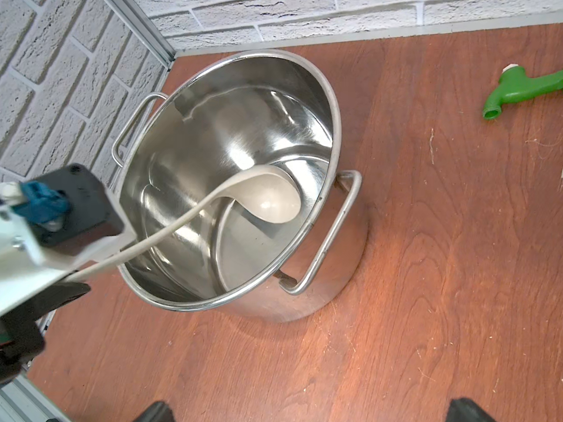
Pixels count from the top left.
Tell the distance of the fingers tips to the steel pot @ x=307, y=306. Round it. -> The fingertips are 10 inches from the steel pot @ x=307, y=306.
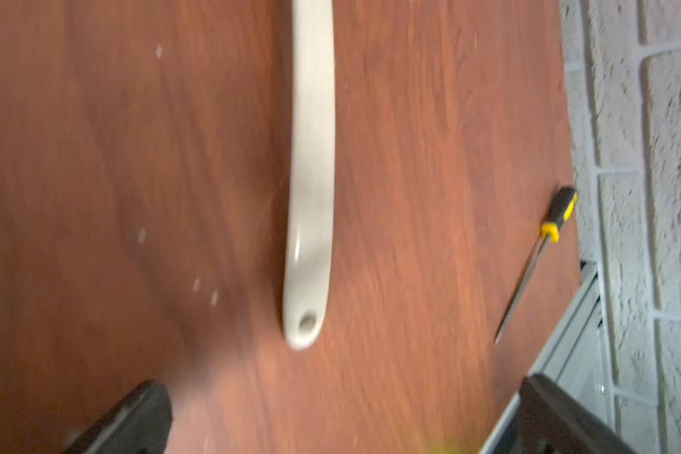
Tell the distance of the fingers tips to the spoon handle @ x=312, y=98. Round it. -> The fingertips are 3 inches from the spoon handle @ x=312, y=98.
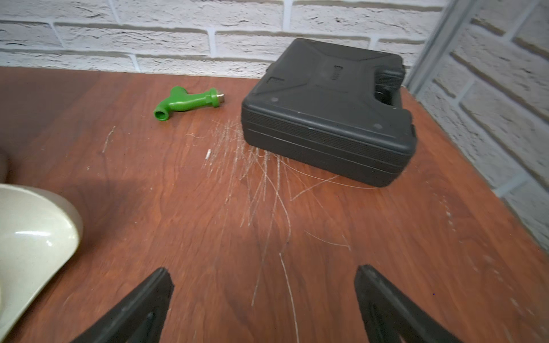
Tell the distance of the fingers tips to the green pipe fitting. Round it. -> The fingertips are 11 inches from the green pipe fitting.
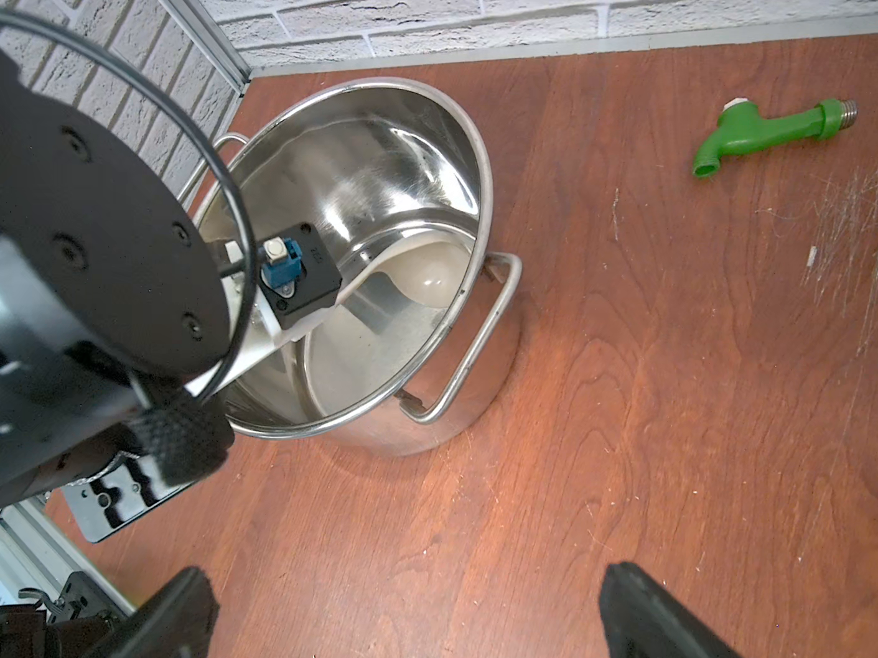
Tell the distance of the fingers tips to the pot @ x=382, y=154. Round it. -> The fingertips are 15 inches from the pot @ x=382, y=154.
